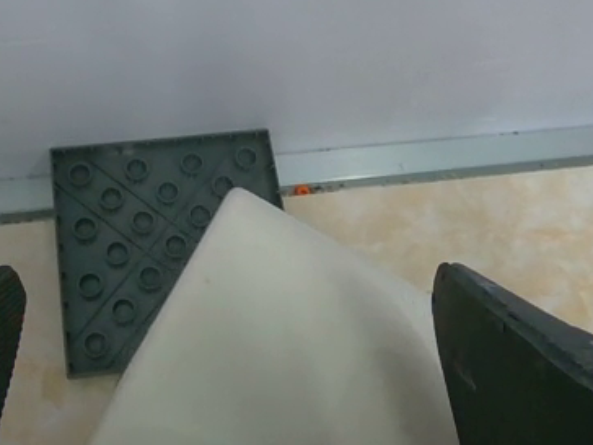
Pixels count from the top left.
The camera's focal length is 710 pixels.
The depth at the surface at column 458, row 129 is 0.47 m.
In this image, the depth of the surface at column 193, row 344 is roughly 0.13 m.
As the crow flies, the surface at column 209, row 77 to the surface at column 325, row 180 is 0.12 m.
